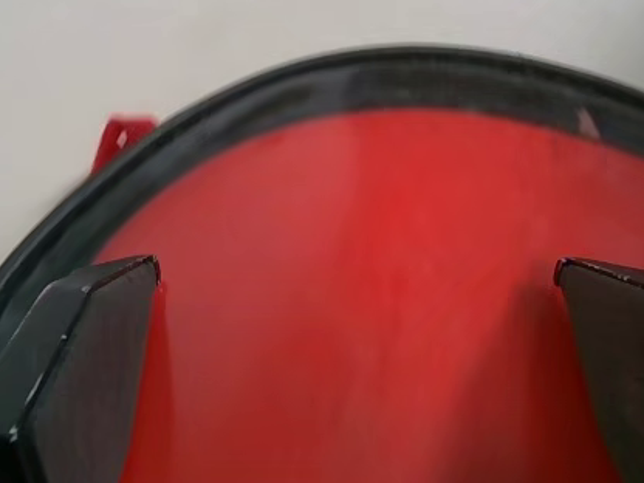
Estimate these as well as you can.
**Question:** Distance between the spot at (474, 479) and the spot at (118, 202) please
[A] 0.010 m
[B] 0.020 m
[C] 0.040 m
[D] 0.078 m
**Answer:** [D] 0.078 m

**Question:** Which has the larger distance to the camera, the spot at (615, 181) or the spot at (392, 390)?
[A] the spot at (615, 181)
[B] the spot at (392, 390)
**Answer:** [A] the spot at (615, 181)

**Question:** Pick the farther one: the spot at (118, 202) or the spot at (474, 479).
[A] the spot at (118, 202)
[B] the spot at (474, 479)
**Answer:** [A] the spot at (118, 202)

